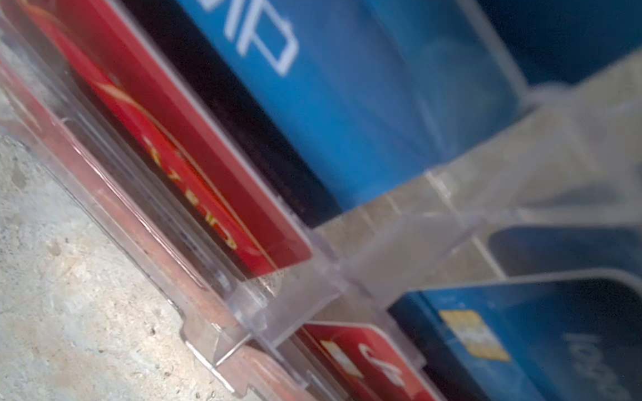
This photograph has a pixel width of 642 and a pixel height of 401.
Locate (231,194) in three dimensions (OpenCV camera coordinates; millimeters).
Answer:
(-16, -1, 68)

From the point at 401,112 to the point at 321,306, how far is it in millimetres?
44

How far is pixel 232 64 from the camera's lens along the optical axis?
6.2 cm

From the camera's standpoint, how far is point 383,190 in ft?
0.187

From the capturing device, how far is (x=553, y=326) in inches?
1.96

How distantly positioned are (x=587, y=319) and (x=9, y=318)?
0.169 m

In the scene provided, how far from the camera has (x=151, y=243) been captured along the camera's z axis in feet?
0.401

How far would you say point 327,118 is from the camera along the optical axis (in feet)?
0.180

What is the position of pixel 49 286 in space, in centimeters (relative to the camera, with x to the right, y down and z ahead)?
(-9.7, 2.9, 12.7)

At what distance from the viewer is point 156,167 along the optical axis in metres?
0.088

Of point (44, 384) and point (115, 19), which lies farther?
point (44, 384)

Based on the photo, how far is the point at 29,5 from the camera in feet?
0.252

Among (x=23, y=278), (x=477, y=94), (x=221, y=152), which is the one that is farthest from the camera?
(x=23, y=278)

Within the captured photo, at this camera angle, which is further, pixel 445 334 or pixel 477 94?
pixel 445 334

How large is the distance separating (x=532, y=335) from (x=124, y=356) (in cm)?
13.4

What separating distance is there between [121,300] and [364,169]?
11.3 cm

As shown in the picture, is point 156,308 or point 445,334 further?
point 156,308

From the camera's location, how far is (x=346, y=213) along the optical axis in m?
0.066

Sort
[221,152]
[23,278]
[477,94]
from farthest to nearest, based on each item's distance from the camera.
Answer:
[23,278] → [221,152] → [477,94]

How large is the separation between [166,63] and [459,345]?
6.5cm

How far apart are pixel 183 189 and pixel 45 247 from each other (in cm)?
7.9

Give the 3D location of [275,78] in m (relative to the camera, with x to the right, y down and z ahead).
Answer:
(-0.007, -0.016, 0.058)

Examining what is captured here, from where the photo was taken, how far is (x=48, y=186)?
0.125 metres
